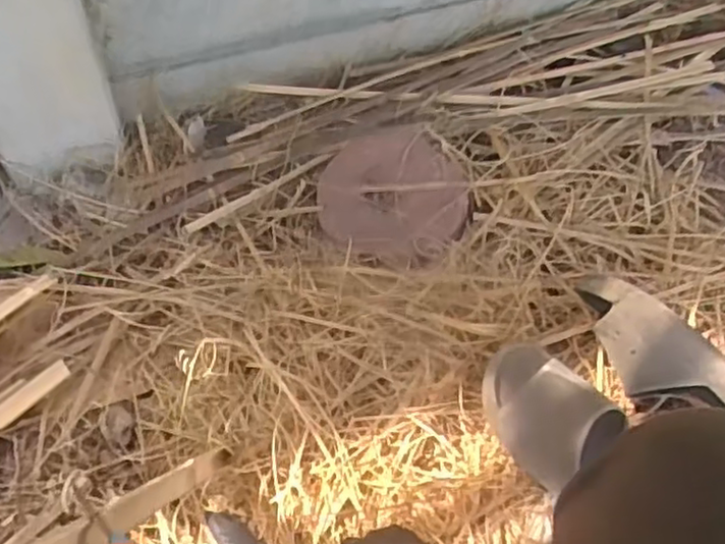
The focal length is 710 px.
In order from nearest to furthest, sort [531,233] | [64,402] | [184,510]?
[184,510]
[64,402]
[531,233]

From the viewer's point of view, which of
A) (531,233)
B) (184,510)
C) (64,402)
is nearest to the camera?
(184,510)

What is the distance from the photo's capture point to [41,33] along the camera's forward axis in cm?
93.1

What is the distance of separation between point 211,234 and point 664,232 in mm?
639

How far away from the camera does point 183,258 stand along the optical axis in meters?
0.989

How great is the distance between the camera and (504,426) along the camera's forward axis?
31.92 inches

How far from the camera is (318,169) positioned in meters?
1.042

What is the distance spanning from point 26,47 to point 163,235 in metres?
0.303

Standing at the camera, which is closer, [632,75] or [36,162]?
[36,162]

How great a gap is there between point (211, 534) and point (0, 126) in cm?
64.0

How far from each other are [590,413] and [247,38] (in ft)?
2.497

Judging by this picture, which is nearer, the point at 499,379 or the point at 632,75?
the point at 499,379

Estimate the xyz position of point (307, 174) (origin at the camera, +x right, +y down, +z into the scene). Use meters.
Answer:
(-0.082, -0.143, 1.044)

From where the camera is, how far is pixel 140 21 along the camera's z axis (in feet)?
3.402

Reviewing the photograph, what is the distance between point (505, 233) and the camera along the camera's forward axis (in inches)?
37.83

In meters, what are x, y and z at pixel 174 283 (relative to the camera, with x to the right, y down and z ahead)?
(-0.258, 0.016, 0.974)

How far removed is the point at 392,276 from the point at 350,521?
11.68 inches

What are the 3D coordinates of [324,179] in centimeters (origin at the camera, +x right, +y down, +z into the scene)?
(-5.4, -13.1, 100.9)

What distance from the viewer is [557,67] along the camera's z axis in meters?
1.202

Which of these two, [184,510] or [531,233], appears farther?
[531,233]

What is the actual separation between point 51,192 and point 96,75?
191mm

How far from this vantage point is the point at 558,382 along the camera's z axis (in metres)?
0.784

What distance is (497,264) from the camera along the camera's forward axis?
930mm
